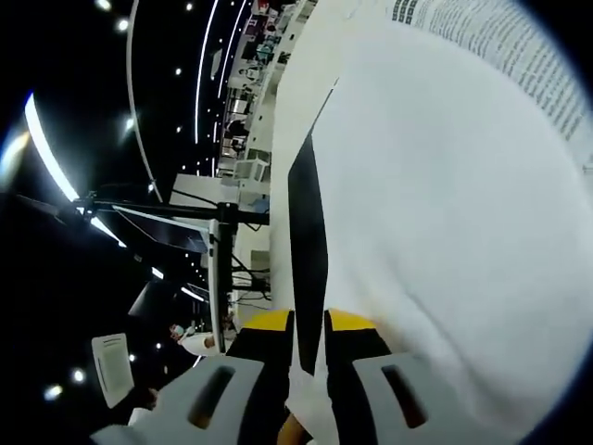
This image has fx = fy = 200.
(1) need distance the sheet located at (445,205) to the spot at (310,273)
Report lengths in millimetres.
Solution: Around 170 mm.
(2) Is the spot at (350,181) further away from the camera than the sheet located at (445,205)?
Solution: Yes.
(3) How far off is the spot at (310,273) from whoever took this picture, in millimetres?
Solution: Around 218 mm.
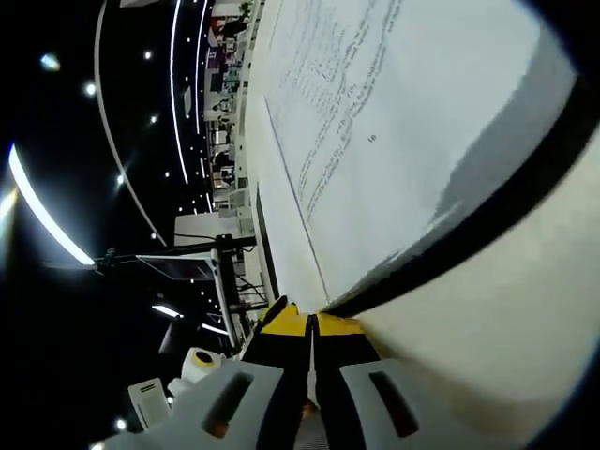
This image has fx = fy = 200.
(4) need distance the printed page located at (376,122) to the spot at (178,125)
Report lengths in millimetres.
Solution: Around 5973 mm.
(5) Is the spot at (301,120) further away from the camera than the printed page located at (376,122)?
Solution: Yes.
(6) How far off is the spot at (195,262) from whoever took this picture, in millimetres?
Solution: Around 490 mm.
